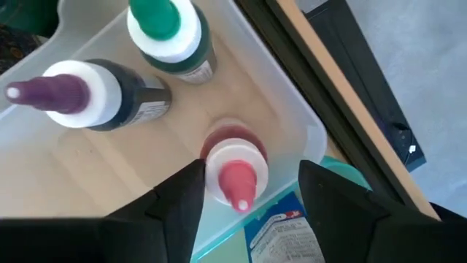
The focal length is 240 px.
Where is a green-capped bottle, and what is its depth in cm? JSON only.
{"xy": [169, 29], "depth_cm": 8.8}
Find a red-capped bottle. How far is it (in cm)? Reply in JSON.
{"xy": [235, 169], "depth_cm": 9.4}
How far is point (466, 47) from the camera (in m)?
1.010
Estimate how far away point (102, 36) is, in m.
0.183
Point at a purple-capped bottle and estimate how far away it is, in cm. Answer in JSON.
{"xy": [87, 95], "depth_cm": 9.2}
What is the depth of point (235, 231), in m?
0.141
